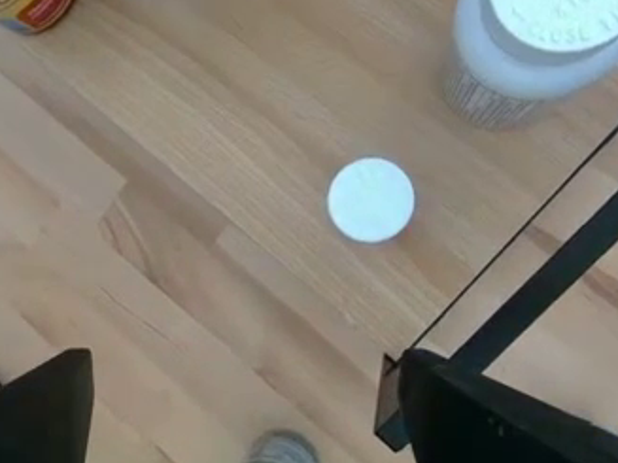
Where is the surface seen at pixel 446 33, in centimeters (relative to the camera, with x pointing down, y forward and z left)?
(-10.8, 36.0, -7.3)

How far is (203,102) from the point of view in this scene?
0.379 m

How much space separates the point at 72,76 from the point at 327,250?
0.203 m

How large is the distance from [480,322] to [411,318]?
2.42 inches

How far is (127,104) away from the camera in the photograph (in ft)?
1.264

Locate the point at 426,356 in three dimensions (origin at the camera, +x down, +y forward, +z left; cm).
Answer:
(2.1, 10.5, -1.9)

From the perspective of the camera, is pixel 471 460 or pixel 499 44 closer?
pixel 471 460

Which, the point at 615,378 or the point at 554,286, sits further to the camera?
the point at 615,378

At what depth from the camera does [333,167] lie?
369 mm

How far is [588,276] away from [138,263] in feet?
0.948

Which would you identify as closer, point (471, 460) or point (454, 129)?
point (471, 460)

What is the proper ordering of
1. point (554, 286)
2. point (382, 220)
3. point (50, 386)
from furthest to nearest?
1. point (382, 220)
2. point (554, 286)
3. point (50, 386)

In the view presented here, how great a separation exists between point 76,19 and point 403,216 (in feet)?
0.843

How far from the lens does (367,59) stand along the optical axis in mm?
366

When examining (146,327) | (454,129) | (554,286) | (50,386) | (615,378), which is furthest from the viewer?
(146,327)

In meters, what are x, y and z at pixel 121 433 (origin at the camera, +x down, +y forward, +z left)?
(0.152, 0.435, 0.140)

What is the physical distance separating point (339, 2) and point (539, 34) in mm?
167

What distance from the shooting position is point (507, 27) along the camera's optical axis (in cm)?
22.7

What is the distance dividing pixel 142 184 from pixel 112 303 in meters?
0.091

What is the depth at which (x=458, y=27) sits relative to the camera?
0.271m

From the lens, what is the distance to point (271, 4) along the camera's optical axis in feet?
1.223

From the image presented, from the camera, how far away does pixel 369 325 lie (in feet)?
1.202

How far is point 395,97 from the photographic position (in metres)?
0.364
